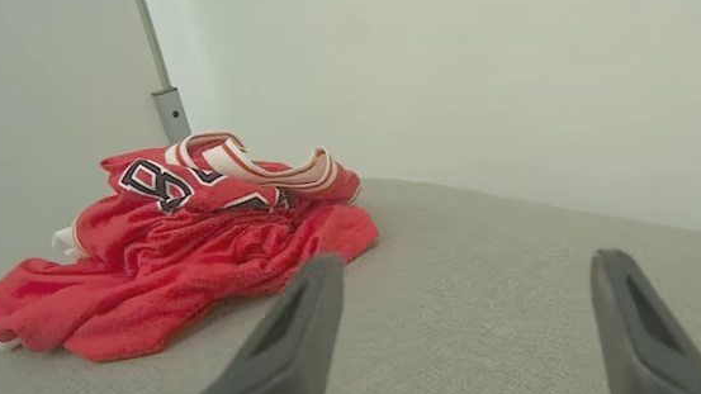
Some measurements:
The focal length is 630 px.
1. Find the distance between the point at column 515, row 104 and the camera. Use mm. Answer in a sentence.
In camera coordinates, the point at column 515, row 104 has a depth of 743 millimeters.
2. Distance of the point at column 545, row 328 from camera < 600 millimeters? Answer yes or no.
Yes
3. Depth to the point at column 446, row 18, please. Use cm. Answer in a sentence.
Looking through the camera, the point at column 446, row 18 is about 78.4 centimeters away.
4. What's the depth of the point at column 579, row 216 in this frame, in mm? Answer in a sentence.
The estimated depth of the point at column 579, row 216 from the camera is 448 millimeters.
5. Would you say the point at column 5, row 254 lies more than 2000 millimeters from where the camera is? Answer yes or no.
No
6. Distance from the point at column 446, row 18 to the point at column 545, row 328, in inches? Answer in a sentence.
The 3D distance between the point at column 545, row 328 and the point at column 446, row 18 comes to 21.7 inches.
